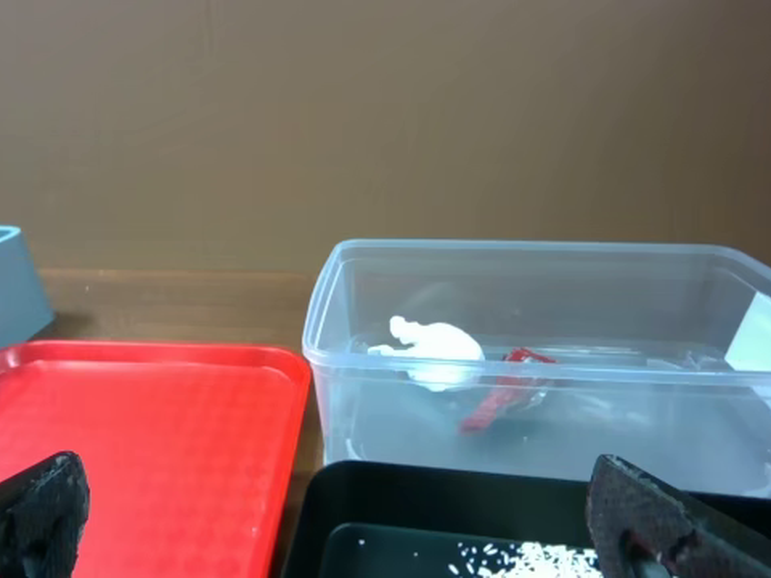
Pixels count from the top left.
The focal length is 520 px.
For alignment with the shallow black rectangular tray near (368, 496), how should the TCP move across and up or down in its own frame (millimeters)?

right 17, down 162

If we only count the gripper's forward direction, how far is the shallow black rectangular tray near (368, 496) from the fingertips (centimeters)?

15.0

